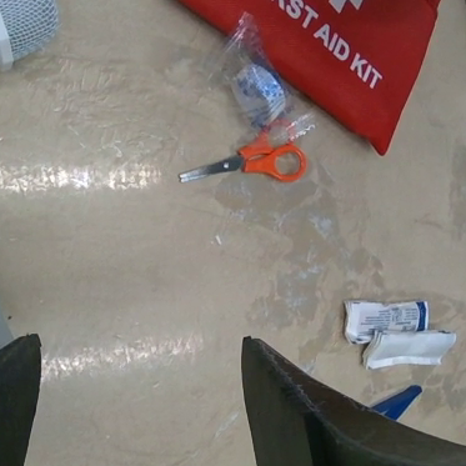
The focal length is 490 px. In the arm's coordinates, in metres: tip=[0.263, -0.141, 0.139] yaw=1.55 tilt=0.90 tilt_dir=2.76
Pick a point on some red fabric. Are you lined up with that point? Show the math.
Red fabric: pixel (387, 31)
Where the gripper would land if lowered vertically: (53, 307)
Error right in the image: about 0.214 m
Error up in the image: about 0.178 m
Image right, in the arm's axes = (cos(yaw), sin(yaw)) = (cos(1.55), sin(1.55)) = (0.021, 1.000)
Image up, in the arm's axes = (-sin(yaw), cos(yaw)) = (-1.000, 0.021)
Move = error right * image right + error up * image up = 0.214 * (0.021, 1.000) + 0.178 * (-1.000, 0.021) = (-0.174, 0.218) m
Goal = tip + move = (0.263, -0.141) + (-0.174, 0.218) = (0.089, 0.077) m
Distance to move = sqrt((-0.174)^2 + 0.218^2) = 0.279 m
Lined up (within 0.02 m)? 0.279 >= 0.02, so no
